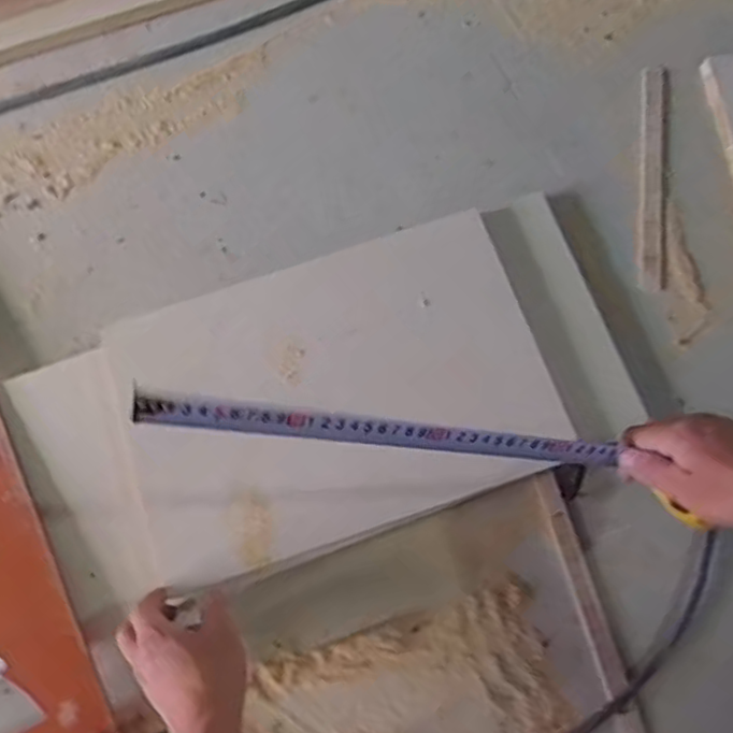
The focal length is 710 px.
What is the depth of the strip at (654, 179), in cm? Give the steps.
Edge pixels: (654, 66), (650, 291)
Actual size ≈ 22.3 cm
Size in the image = √((654 − 650)² + (291 − 66)²) = 225 px
Depth = focal length × actual size ÷ size in the image = 710 × 22.3 ÷ 225 = 70.4 cm
